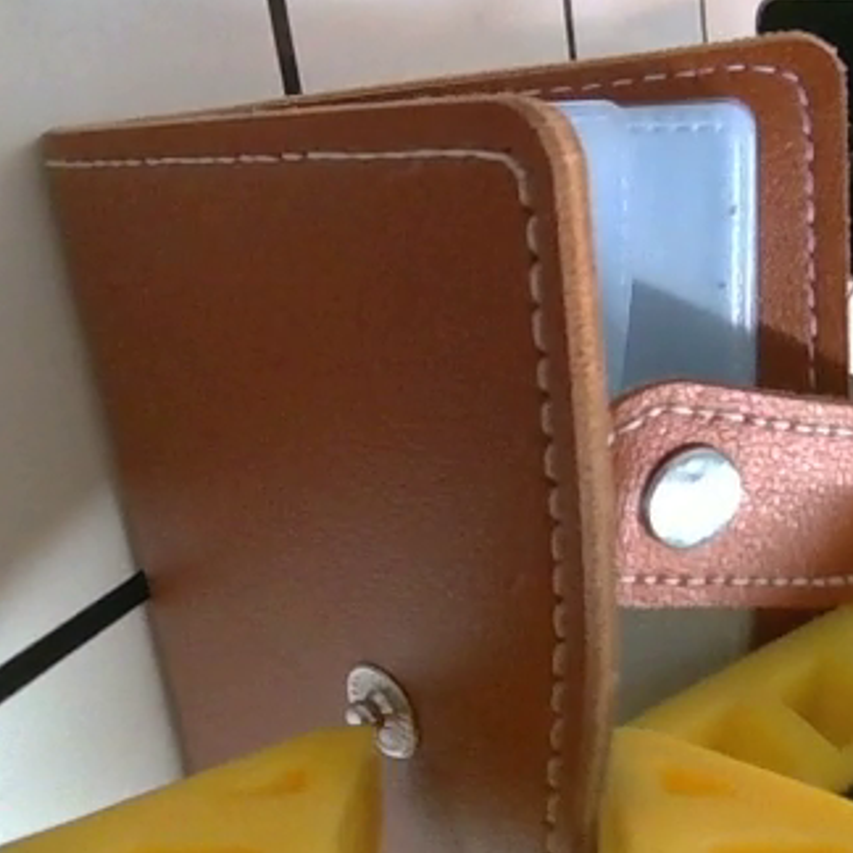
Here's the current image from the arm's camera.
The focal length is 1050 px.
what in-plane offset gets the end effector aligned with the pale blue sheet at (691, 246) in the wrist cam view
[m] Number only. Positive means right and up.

0.018, 0.043

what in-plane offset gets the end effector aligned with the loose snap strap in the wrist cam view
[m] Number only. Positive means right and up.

0.023, 0.023

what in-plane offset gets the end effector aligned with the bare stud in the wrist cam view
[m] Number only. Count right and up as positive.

-0.009, 0.005

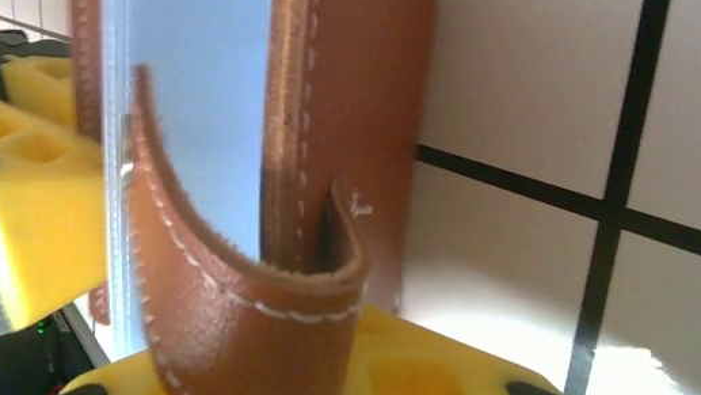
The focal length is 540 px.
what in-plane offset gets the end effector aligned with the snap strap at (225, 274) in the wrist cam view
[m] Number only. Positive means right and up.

-0.008, 0.038

